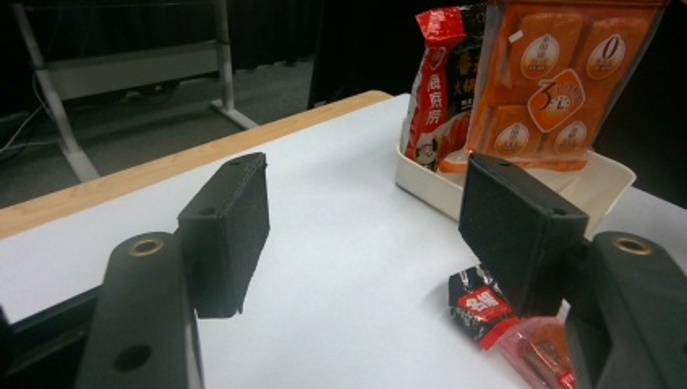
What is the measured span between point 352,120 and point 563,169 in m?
0.34

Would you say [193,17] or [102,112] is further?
[193,17]

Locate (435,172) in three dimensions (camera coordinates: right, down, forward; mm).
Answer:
(117, -29, 450)

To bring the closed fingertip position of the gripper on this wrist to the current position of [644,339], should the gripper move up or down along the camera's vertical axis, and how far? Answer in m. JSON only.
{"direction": "down", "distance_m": 0.025}

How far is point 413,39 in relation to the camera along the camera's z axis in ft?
4.48

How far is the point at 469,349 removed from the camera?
294 millimetres

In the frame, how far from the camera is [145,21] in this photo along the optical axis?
1806mm

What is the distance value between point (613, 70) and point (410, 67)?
1164 millimetres

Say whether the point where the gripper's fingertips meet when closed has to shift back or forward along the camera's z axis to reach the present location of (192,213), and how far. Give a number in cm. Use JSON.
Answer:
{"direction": "back", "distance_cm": 3.5}

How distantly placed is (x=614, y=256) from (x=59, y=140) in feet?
6.23

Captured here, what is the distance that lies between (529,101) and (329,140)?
0.29 m

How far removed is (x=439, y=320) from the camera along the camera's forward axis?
0.31 meters

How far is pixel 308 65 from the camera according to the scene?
282.7 centimetres

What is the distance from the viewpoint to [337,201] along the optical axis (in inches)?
16.87

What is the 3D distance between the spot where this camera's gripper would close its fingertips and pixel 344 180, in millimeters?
358

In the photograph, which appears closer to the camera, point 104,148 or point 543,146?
point 543,146

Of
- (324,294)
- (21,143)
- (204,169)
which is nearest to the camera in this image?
(324,294)

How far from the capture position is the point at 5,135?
1.51m

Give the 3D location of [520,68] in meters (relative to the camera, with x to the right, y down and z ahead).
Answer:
(0.162, -0.115, 0.319)

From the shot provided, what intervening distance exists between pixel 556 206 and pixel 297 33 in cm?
285.1

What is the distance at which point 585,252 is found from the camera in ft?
0.24

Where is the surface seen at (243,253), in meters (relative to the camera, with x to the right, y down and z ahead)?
(-0.023, 0.014, 0.083)

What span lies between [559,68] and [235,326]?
366 mm

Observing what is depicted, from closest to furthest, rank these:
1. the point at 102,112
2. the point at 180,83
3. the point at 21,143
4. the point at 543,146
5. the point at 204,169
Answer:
the point at 543,146 → the point at 204,169 → the point at 21,143 → the point at 102,112 → the point at 180,83

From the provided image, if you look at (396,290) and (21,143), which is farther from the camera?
(21,143)

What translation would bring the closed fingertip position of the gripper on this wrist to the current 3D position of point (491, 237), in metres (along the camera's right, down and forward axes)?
(0.034, 0.016, -0.016)

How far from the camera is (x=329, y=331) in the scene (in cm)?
29.1
